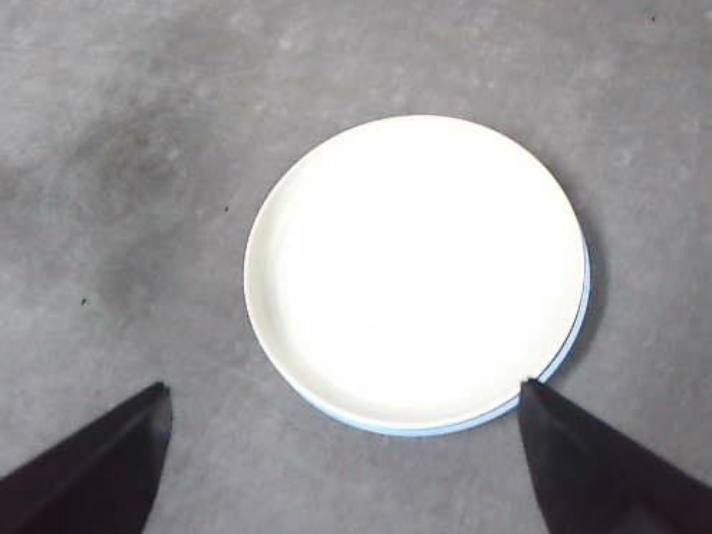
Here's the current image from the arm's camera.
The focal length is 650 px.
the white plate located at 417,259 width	7.9 inches.
